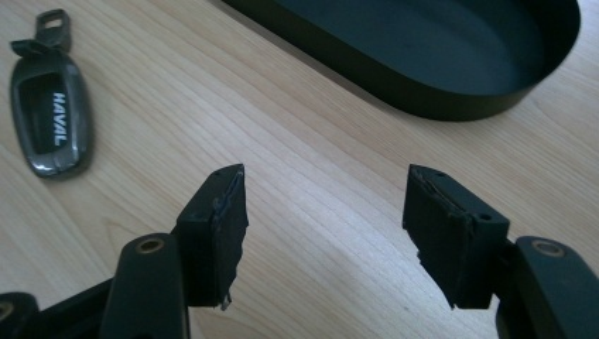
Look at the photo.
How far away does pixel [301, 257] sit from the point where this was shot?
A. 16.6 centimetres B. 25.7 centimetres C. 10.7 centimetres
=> A
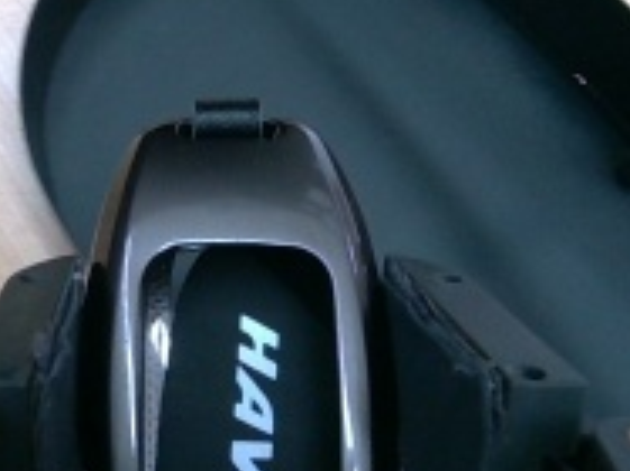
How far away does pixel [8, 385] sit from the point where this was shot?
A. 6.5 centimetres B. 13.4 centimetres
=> A
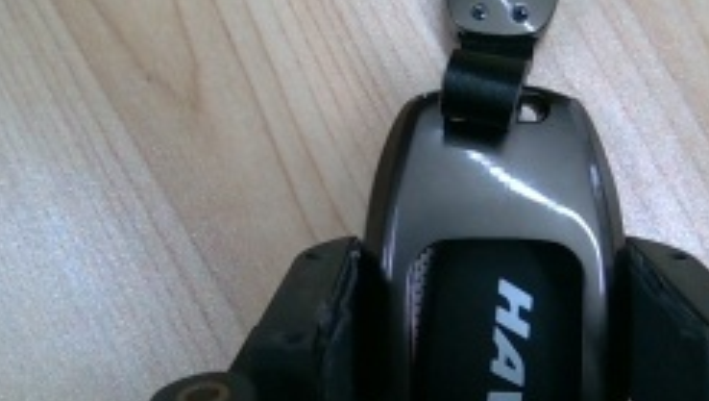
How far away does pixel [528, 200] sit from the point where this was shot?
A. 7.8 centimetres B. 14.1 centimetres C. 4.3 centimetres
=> A
